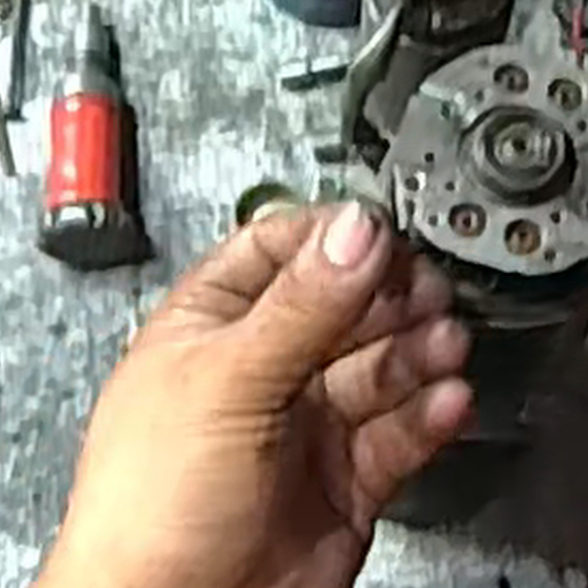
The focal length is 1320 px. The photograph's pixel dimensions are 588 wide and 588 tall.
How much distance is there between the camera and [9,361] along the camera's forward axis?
2.273 feet

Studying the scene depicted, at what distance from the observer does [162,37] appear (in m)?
0.761

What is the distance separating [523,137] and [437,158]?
1.01 inches

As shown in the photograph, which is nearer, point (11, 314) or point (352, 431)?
point (352, 431)

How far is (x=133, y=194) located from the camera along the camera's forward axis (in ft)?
2.368

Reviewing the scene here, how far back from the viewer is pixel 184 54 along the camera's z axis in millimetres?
757

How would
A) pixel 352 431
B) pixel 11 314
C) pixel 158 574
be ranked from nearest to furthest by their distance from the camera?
pixel 158 574, pixel 352 431, pixel 11 314

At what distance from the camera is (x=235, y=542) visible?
0.341 metres

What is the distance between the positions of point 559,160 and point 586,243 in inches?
0.97

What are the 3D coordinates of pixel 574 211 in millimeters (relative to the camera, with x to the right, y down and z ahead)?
(79, -23, 371)

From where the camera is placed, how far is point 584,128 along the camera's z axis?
38.0 centimetres

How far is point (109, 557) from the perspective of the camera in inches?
13.45

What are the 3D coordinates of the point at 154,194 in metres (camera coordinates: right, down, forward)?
(-0.076, -0.054, 0.723)

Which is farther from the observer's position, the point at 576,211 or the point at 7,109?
the point at 7,109

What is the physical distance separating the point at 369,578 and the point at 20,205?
0.896ft

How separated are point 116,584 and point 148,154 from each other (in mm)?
421

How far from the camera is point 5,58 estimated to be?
0.757 m

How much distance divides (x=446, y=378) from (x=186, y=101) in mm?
420

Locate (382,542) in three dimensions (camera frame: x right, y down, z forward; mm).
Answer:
(43, 121, 652)

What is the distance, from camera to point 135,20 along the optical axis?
76.5 cm

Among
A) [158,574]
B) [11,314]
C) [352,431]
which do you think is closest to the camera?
[158,574]

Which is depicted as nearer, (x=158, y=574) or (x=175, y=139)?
(x=158, y=574)

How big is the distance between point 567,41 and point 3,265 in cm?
34.1
